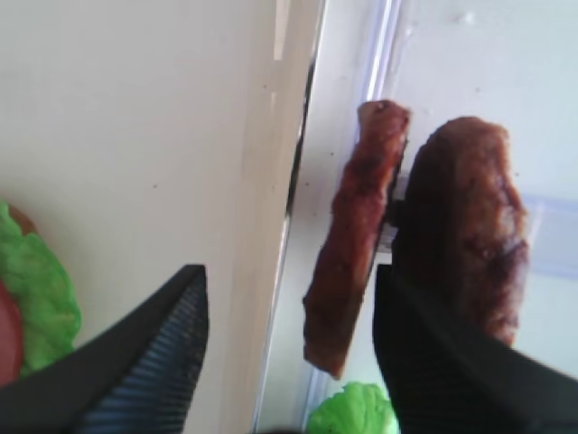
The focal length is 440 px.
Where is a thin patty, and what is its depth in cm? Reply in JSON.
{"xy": [354, 231], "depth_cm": 10.7}
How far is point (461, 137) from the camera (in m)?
0.13
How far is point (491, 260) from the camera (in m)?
0.10
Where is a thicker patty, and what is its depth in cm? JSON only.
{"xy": [470, 226], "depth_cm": 10.5}
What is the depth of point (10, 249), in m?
0.19
